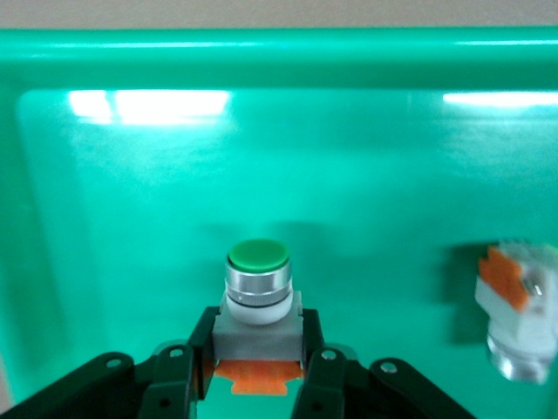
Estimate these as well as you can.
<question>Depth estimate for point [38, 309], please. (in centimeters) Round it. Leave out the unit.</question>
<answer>18</answer>
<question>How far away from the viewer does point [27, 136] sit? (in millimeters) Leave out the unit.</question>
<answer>164</answer>
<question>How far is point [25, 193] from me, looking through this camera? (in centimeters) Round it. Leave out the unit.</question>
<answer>17</answer>
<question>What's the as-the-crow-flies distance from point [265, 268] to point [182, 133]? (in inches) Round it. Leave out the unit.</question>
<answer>3</answer>
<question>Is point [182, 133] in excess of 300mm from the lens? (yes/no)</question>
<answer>No.</answer>
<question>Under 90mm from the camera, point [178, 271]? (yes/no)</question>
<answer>No.</answer>
